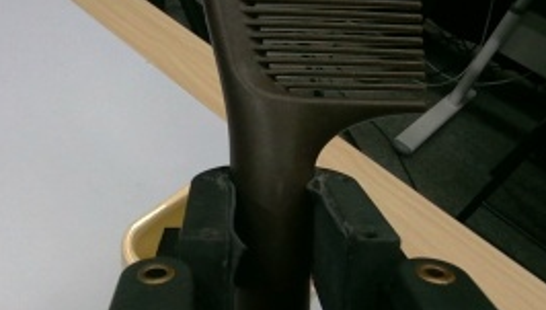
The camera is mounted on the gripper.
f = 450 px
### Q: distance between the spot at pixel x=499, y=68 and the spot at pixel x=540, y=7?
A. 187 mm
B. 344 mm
B. 344 mm

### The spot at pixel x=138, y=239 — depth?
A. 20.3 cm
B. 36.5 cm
A. 20.3 cm

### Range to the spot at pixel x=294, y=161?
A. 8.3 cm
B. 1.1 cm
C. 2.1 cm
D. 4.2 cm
A. 8.3 cm

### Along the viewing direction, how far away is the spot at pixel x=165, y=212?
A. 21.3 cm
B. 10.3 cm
A. 21.3 cm

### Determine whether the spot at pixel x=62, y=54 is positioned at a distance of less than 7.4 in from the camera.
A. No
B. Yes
A. No

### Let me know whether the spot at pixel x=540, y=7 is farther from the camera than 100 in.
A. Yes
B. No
B. No

